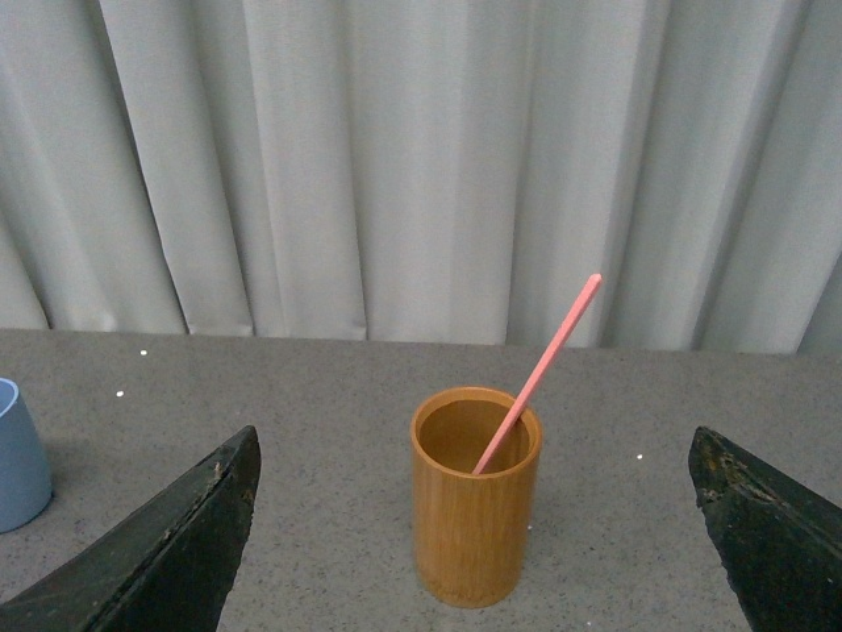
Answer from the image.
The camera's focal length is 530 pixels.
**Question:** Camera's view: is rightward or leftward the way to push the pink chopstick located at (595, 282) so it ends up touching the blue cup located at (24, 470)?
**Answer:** leftward

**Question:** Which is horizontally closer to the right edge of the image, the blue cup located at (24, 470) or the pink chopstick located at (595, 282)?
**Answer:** the pink chopstick

